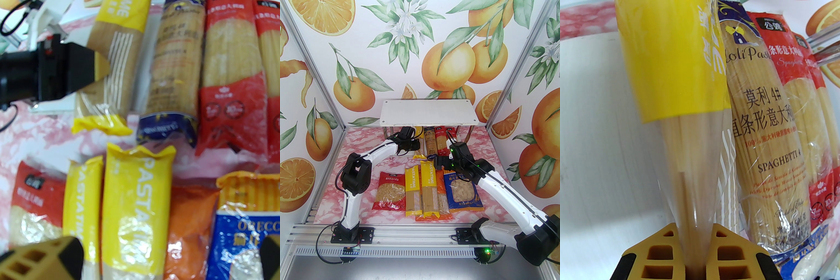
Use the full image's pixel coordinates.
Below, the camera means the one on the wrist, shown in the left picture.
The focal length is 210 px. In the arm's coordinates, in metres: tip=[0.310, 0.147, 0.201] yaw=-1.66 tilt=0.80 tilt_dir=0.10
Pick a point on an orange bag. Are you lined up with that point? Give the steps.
Orange bag: at (187, 237)
Spot straight below the gripper: (198, 231)
Error right in the picture ≈ -0.013 m
Error up in the picture ≈ -0.007 m
Picture right, in the arm's axes = (cos(yaw), sin(yaw)) = (cos(-1.66), sin(-1.66)) = (-0.089, -0.996)
Picture up, in the arm's axes = (-sin(yaw), cos(yaw)) = (0.996, -0.089)
Move = error right × picture right + error up × picture up = -0.013 × (-0.089, -0.996) + (-0.007) × (0.996, -0.089) = (-0.006, 0.014) m
Goal = tip + move = (0.310, 0.147) + (-0.006, 0.014) = (0.304, 0.161) m
Length of the move = √((-0.006)² + 0.014²) = 0.015 m
Lined up (within 0.02 m)? 0.015 < 0.02, so yes
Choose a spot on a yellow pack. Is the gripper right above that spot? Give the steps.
Yellow pack: at (115, 62)
Spot straight below the gripper: (198, 231)
Error right in the picture ≈ -0.088 m
Error up in the picture ≈ 0.198 m
Picture right, in the arm's axes = (cos(yaw), sin(yaw)) = (cos(-1.66), sin(-1.66)) = (-0.089, -0.996)
Picture up, in the arm's axes = (-sin(yaw), cos(yaw)) = (0.996, -0.089)
Move = error right × picture right + error up × picture up = -0.088 × (-0.089, -0.996) + 0.198 × (0.996, -0.089) = (0.205, 0.070) m
Goal = tip + move = (0.310, 0.147) + (0.205, 0.070) = (0.515, 0.217) m
Length of the move = √(0.205² + 0.070²) = 0.217 m
Lined up (within 0.02 m)? 0.217 ≥ 0.02, so no
